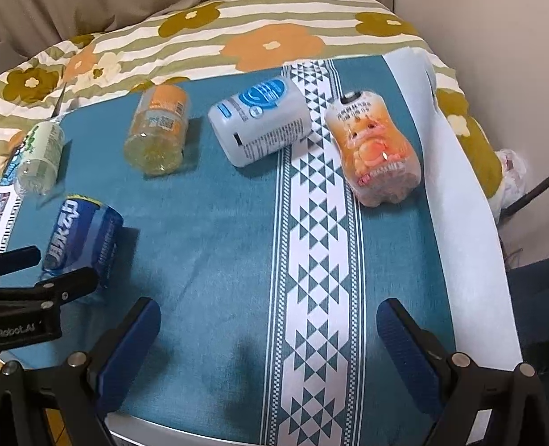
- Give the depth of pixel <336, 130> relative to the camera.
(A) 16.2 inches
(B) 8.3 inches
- (B)
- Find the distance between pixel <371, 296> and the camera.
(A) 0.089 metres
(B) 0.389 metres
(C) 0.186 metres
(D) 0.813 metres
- (C)
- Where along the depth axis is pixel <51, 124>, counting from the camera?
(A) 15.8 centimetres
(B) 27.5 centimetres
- (B)
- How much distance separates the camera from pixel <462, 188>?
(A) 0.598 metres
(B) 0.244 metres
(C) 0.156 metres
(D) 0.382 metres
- (C)
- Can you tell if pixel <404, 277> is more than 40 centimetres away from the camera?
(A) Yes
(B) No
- (B)
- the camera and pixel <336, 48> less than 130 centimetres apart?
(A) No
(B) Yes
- (B)
